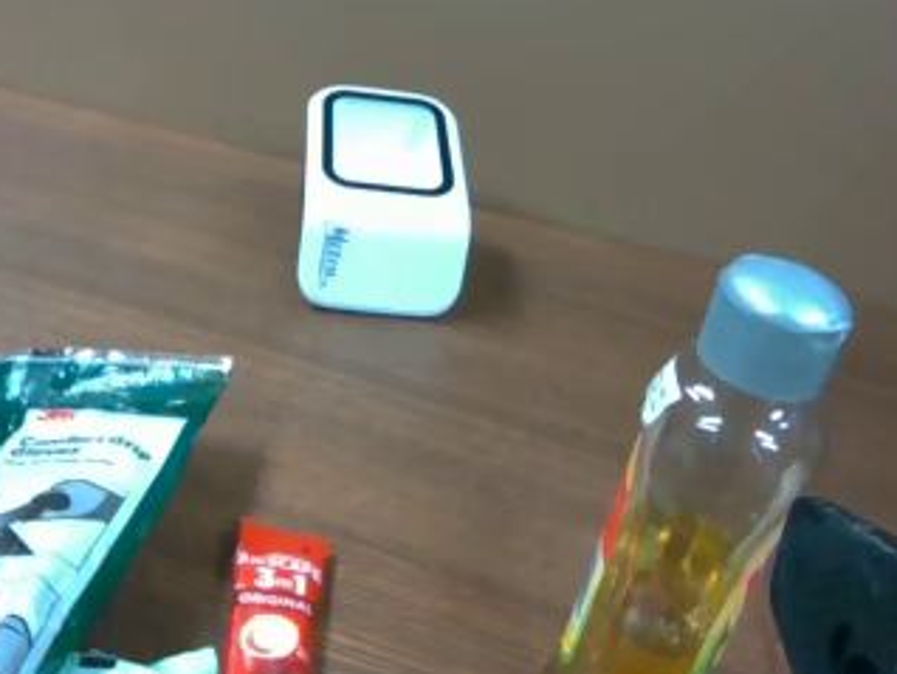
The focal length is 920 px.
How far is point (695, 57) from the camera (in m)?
0.570
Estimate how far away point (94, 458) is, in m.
0.307
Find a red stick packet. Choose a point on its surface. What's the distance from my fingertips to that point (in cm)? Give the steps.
Where the fingertips would meet: pixel (333, 541), depth ≈ 9.5 cm
Red stick packet: pixel (277, 571), depth ≈ 31.1 cm
Ahead = object depth - fingertip depth = 31.1 - 9.5 = 21.6 cm
Right of the fingertips ≈ -1.9 cm
Down from the fingertips ≈ 9.0 cm
Distance = √(ahead² + right² + down²) = √(21.6² + (-1.9)² + 9.0²) = 23.5 cm
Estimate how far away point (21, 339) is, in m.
0.428
